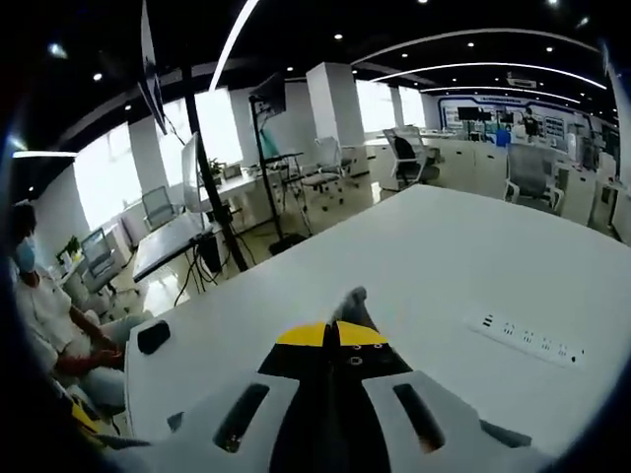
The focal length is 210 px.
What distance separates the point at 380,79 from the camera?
4.58 meters

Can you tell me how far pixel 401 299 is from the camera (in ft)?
1.08

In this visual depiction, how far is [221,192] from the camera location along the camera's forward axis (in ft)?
5.66

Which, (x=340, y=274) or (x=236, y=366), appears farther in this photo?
(x=340, y=274)

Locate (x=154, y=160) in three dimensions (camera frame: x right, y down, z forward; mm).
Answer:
(-3602, -1478, 3083)

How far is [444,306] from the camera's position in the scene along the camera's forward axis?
0.29 m

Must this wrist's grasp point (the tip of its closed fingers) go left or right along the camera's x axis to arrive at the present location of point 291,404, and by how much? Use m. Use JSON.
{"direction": "left", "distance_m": 0.022}

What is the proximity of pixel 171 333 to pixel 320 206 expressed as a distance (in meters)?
2.75

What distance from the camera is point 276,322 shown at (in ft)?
1.09

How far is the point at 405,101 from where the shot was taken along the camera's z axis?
5.01m

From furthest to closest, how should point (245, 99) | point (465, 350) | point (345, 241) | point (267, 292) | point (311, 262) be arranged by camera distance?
1. point (245, 99)
2. point (345, 241)
3. point (311, 262)
4. point (267, 292)
5. point (465, 350)

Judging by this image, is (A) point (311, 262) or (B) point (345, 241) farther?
(B) point (345, 241)

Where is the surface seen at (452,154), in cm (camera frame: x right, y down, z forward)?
(152.6, -92.8, 208.6)

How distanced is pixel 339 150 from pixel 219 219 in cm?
269.1

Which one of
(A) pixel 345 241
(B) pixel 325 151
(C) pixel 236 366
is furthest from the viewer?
(B) pixel 325 151

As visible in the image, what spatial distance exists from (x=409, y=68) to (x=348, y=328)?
6.14 m

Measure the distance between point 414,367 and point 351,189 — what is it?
11.139 ft

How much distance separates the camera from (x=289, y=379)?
61 millimetres

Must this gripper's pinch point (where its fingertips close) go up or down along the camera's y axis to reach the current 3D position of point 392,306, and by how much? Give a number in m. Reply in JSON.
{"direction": "down", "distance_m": 0.072}

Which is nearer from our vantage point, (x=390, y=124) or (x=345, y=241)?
(x=345, y=241)

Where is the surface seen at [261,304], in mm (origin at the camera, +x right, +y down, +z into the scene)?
(-126, 146, 378)

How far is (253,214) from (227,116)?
101.18 inches

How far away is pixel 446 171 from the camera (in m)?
2.26

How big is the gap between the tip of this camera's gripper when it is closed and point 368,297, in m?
0.24

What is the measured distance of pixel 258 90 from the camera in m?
1.43

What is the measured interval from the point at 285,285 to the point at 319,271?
0.08m

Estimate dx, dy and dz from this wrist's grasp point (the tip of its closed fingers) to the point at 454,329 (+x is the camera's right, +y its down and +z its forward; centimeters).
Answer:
(17.9, 9.3, 11.6)
